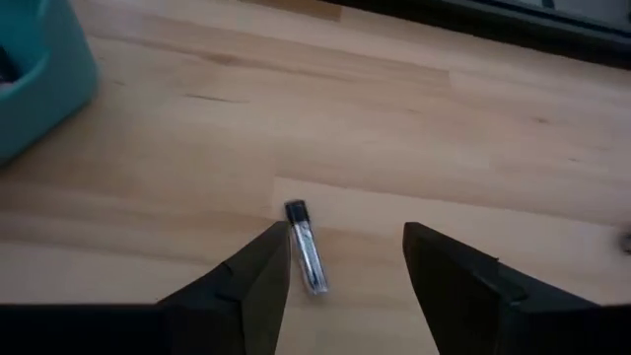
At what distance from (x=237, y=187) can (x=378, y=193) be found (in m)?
0.07

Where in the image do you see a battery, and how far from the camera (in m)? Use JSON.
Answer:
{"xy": [305, 246], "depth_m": 0.149}

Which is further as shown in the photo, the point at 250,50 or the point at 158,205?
the point at 250,50

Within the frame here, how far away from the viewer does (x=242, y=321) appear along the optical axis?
59 mm

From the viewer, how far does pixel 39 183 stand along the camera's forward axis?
140 mm

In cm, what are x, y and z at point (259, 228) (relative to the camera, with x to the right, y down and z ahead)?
(-2.7, 2.3, 15.0)

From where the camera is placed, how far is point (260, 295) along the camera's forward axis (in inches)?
2.75

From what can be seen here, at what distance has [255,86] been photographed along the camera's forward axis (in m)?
0.18

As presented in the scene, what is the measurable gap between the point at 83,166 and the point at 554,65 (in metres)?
0.31

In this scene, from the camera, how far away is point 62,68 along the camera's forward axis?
132 millimetres

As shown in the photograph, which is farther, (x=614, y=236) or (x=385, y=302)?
(x=614, y=236)

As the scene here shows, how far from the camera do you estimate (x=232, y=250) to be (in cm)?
14.4

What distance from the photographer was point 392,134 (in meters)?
0.18

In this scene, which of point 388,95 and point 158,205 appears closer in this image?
point 158,205

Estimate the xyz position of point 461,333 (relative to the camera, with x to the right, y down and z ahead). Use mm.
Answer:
(33, 35, 72)

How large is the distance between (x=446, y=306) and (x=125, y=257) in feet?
0.42

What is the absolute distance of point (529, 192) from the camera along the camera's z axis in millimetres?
186

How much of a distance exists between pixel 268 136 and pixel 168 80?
0.06 meters
